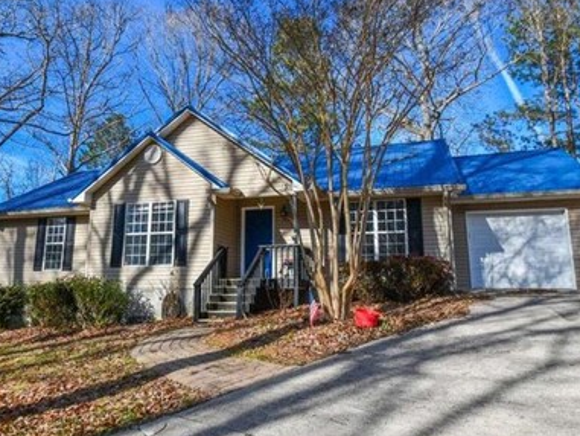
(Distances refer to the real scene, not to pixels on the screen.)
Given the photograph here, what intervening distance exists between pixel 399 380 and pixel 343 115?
467 centimetres

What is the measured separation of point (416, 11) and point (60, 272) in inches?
486

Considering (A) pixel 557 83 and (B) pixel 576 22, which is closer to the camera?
(B) pixel 576 22

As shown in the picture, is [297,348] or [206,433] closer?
[206,433]

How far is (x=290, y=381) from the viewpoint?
5.02m

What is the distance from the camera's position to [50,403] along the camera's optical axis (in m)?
4.85

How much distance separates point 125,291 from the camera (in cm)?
1219

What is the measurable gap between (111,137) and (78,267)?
12.2m

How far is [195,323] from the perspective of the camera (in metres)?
10.4

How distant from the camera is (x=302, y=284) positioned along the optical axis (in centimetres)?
1135

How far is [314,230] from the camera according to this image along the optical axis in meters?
7.90

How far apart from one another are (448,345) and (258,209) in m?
8.00

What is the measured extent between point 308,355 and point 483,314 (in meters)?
3.44

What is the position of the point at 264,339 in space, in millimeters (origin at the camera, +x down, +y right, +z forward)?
(1931, -417, 7502)

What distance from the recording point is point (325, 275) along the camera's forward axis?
8.12 m

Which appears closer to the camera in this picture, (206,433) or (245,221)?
(206,433)

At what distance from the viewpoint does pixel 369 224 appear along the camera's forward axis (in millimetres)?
12451

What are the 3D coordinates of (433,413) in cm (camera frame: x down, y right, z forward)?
(158, 116, 382)

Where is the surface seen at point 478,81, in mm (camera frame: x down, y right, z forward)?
(-5225, 7217, 17274)

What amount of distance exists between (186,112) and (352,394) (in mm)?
11165

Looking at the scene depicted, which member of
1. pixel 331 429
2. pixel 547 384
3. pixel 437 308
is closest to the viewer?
pixel 331 429

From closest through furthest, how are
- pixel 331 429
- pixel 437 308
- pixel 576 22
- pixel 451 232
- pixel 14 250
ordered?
pixel 331 429 < pixel 437 308 < pixel 451 232 < pixel 14 250 < pixel 576 22

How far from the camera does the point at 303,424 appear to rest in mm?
3767
